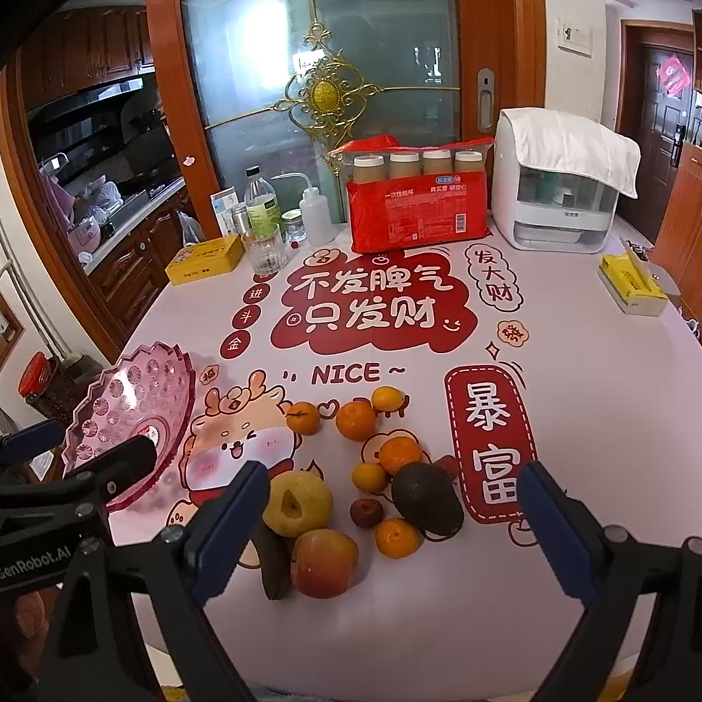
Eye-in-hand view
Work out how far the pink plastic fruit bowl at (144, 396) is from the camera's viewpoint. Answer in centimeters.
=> approximately 41.5 centimeters
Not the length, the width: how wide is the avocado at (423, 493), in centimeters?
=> approximately 5.4 centimeters
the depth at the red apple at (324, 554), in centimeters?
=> approximately 24.1 centimeters
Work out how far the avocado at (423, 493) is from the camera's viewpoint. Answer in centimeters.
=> approximately 28.0 centimeters
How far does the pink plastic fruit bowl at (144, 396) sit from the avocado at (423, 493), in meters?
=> approximately 0.449 meters
